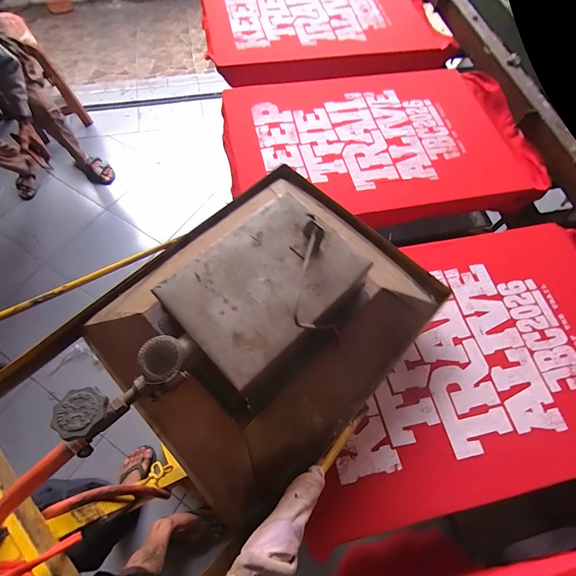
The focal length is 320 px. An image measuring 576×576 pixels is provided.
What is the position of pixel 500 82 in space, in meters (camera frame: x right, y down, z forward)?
(0.507, -0.491, 0.760)

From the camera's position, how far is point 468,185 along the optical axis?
2.097 ft

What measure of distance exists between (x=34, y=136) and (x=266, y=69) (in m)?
0.94

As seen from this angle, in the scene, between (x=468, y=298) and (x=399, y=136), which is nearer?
(x=468, y=298)

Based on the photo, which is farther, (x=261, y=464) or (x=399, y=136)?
(x=399, y=136)

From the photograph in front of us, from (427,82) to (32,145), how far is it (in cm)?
137.0

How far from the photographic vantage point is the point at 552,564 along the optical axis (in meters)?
0.42

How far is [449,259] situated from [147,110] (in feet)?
6.40

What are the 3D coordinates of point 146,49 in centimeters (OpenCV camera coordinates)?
(-89.1, -150.1, 200.4)

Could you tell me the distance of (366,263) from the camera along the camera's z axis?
0.37 metres

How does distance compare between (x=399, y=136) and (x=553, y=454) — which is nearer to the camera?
(x=553, y=454)

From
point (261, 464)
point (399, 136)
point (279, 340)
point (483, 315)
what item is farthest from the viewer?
point (399, 136)

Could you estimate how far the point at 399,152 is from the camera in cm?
67.2

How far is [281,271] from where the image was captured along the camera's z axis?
360 millimetres

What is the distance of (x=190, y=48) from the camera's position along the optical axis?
2.04 m

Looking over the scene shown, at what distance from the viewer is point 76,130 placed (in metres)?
1.70

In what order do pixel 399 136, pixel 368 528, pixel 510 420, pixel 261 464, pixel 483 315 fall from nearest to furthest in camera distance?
pixel 261 464, pixel 368 528, pixel 510 420, pixel 483 315, pixel 399 136

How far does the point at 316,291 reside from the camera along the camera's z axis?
1.159ft

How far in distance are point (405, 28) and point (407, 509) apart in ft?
3.57

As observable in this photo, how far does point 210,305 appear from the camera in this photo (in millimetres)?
337

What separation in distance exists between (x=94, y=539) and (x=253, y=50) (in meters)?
1.07

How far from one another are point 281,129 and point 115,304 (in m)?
0.49

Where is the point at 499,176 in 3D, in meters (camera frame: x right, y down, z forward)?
(0.431, -0.227, 0.649)
